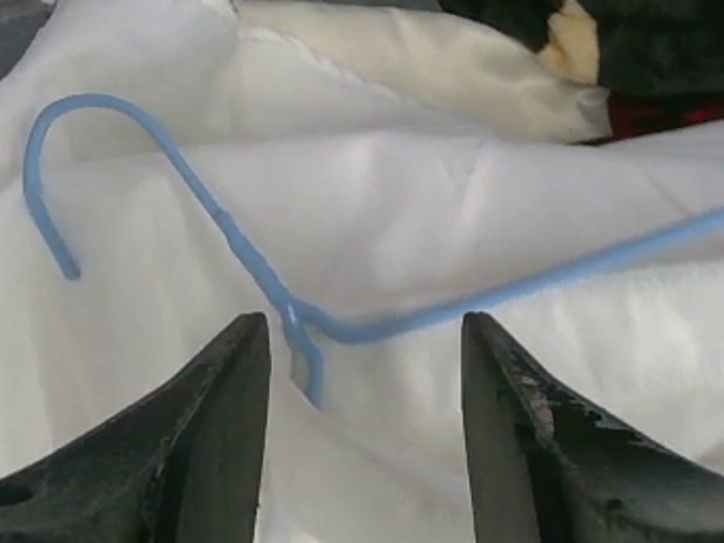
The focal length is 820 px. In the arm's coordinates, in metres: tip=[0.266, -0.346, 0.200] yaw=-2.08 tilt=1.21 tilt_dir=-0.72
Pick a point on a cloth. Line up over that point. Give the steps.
Cloth: pixel (384, 146)
Spot straight below the gripper: (127, 397)
Offset right in the image ≈ 0.037 m
Offset up in the image ≈ 0.061 m
Image right, in the arm's axes = (cos(yaw), sin(yaw)) = (cos(-2.08), sin(-2.08)) = (-0.487, -0.873)
Image up, in the arm's axes = (-sin(yaw), cos(yaw)) = (0.873, -0.487)
Move = offset right × image right + offset up × image up = 0.037 × (-0.487, -0.873) + 0.061 × (0.873, -0.487) = (0.035, -0.062) m
Target = tip + move = (0.266, -0.346) + (0.035, -0.062) = (0.301, -0.408) m
Distance to move = √(0.035² + (-0.062)²) = 0.071 m
Already lined up (within 0.02 m)? 0.071 ≥ 0.02, so no
